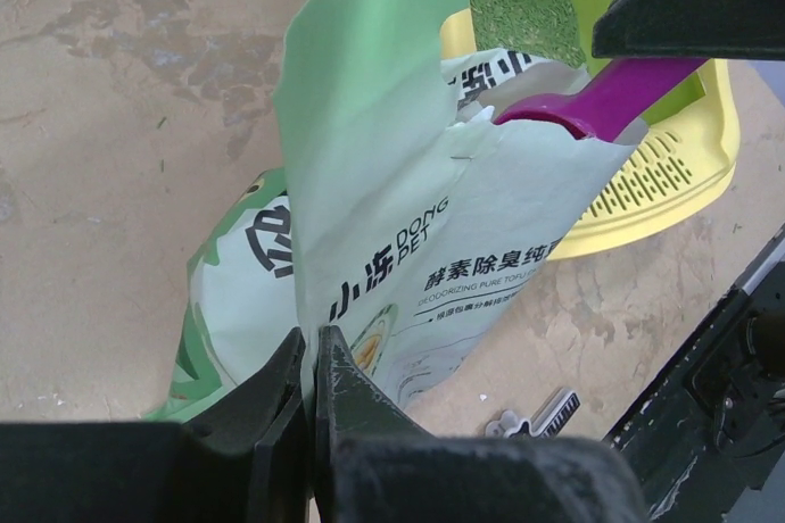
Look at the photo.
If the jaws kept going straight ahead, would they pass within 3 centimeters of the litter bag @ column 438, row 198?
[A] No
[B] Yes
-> [A]
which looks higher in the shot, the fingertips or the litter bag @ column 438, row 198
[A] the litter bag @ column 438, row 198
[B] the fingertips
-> [A]
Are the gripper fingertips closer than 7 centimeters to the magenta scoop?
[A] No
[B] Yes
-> [A]
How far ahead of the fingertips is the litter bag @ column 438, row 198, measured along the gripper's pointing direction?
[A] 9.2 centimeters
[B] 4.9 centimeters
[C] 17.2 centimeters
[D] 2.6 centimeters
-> [B]
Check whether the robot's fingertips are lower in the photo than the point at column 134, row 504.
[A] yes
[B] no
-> [B]
